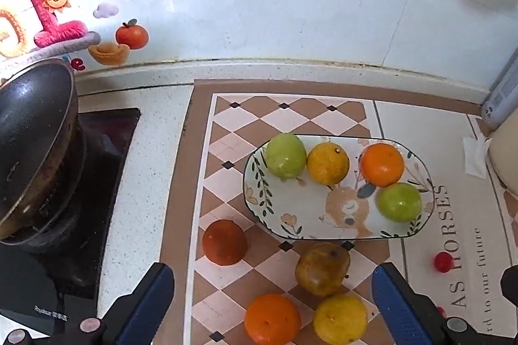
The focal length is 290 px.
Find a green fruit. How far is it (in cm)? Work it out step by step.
Pixel: (283, 153)
Edges: (285, 133), (285, 178)
Size in pixels = 178 - 133 = 45 px
Actual size ~ 5.9 cm
Depth = focal length * actual size / size in pixels = 290 * 5.9 / 45 = 38.0 cm
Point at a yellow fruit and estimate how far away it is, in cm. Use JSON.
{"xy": [341, 319], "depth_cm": 27.6}
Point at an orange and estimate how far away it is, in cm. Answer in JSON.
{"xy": [273, 319], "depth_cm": 28.5}
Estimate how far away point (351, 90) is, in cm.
50.3
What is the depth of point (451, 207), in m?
0.402
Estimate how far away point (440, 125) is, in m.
0.480
